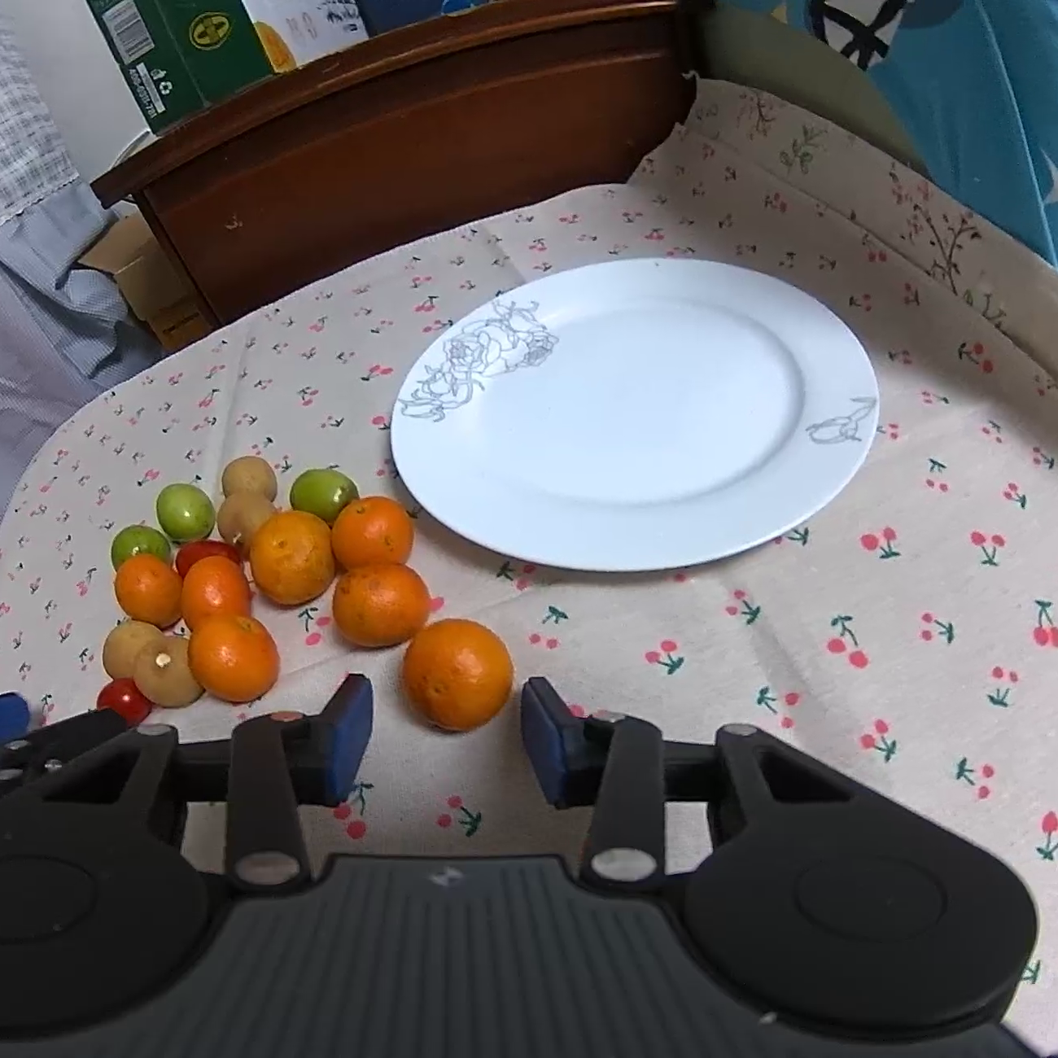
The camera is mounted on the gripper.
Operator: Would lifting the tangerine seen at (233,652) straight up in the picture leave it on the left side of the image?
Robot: Yes
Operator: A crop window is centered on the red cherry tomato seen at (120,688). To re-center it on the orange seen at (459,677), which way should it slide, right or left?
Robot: Right
